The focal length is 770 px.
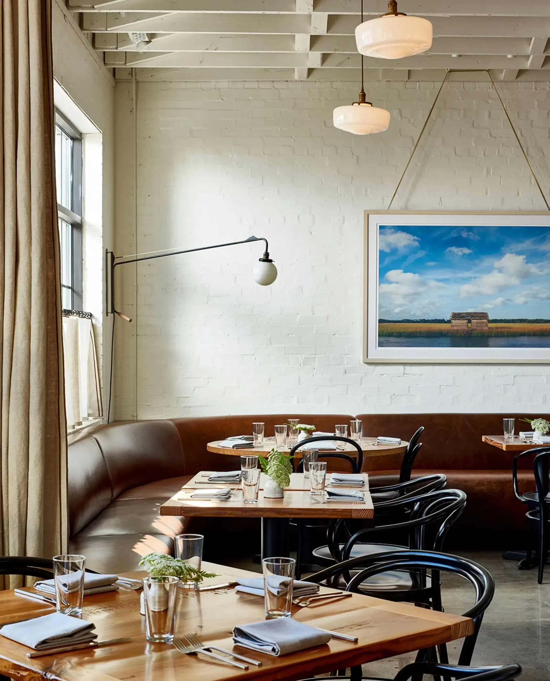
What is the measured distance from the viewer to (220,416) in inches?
245

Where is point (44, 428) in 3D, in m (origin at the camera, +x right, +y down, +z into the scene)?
(-0.88, 0.33, 2.94)

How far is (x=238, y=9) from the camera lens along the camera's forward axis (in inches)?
200

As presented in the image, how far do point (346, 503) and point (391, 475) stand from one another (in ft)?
8.78

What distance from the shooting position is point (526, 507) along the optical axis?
5566 millimetres

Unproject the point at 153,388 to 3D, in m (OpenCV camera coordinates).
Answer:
(-1.01, 0.40, 6.46)

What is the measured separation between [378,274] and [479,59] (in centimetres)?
192

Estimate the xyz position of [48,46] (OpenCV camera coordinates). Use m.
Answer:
(-0.90, -1.16, 3.06)

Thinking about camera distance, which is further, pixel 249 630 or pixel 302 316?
pixel 302 316

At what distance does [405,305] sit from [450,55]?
205 centimetres

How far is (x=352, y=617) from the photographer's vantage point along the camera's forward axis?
174cm

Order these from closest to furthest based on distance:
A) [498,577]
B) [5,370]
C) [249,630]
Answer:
[249,630]
[5,370]
[498,577]

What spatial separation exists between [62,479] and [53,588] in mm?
1129

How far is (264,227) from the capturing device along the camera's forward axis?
256 inches

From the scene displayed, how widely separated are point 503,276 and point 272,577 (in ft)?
17.5

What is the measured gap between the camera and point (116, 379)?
21.2 feet

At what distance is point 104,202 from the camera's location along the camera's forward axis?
605 centimetres

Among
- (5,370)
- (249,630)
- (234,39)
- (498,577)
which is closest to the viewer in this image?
(249,630)

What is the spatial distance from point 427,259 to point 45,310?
165 inches

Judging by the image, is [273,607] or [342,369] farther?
[342,369]

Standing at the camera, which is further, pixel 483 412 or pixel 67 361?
pixel 483 412

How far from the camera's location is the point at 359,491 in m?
3.41

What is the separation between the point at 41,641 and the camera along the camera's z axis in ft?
4.96
